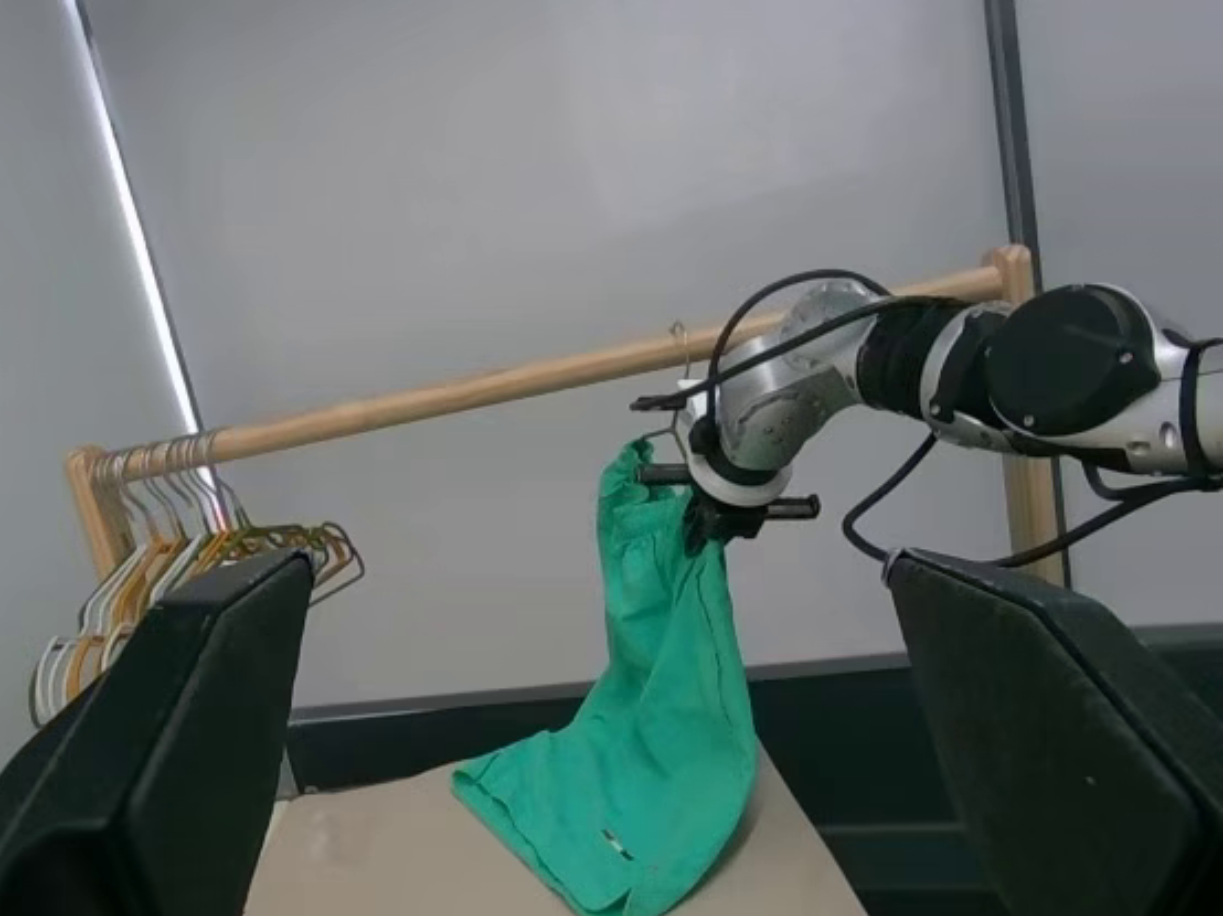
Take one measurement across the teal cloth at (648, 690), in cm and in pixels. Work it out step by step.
Actual size: about 25.0 cm
Edges: (552, 886), (720, 546)
Size in the image = sqrt((720 - 552)^2 + (886 - 546)^2) = 379 px
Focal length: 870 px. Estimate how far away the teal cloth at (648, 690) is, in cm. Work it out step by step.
Distance from the camera = focal length * actual size / size in the image = 870 * 25.0 / 379 = 57.4 cm
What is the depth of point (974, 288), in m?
0.581
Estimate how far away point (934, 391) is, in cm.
40.2
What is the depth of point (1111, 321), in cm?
34.0
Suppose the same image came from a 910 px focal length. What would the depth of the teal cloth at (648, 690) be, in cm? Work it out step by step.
Distance from the camera = focal length * actual size / size in the image = 910 * 25.0 / 379 = 60.0 cm
